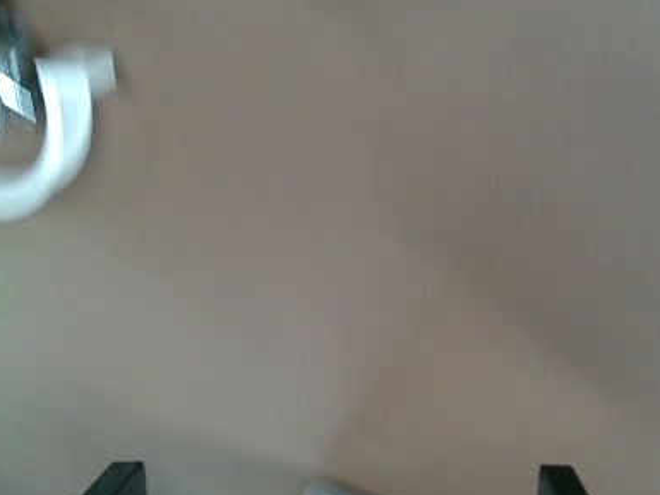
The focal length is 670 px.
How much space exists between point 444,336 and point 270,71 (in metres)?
0.170

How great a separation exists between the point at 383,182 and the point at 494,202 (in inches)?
2.12

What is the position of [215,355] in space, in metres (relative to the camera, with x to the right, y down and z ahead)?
(-0.073, 0.069, 0.434)

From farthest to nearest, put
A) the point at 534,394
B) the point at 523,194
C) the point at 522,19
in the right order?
the point at 534,394
the point at 523,194
the point at 522,19

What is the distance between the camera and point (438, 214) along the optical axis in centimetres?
32.2

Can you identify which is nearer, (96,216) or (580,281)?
(580,281)

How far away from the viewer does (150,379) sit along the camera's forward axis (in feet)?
1.543

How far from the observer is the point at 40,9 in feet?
1.056

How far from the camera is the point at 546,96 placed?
0.889ft

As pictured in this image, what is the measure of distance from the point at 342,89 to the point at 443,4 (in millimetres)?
60

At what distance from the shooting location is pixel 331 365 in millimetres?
408

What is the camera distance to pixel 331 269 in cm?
36.2

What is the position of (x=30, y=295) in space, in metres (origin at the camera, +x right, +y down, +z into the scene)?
(-0.197, 0.032, 0.454)

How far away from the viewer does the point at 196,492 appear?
544mm

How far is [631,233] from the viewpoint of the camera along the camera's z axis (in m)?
0.295

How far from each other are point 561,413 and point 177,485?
1.063 ft

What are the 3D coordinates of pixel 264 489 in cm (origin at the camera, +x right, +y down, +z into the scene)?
(-4.9, 18.6, 51.4)

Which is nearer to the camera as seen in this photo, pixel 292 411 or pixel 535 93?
pixel 535 93

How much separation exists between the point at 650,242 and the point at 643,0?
0.362 feet

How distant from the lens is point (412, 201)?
32.1cm

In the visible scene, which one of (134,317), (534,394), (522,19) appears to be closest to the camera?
(522,19)

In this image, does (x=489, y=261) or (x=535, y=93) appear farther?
(x=489, y=261)
